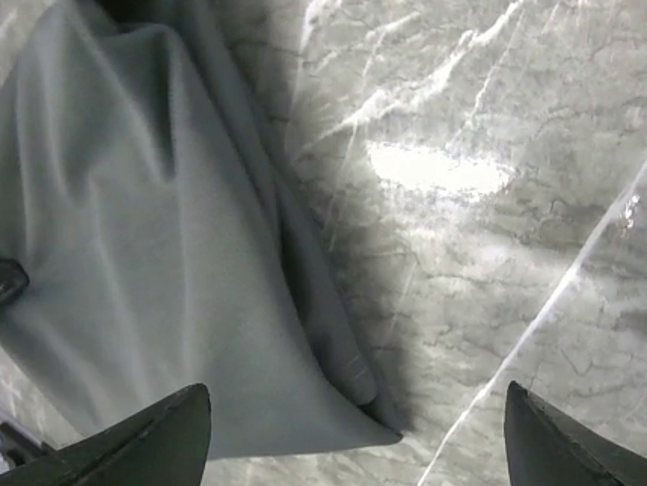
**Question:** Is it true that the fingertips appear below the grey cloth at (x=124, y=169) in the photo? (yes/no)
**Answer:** yes

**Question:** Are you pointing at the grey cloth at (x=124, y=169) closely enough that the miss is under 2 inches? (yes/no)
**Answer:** no

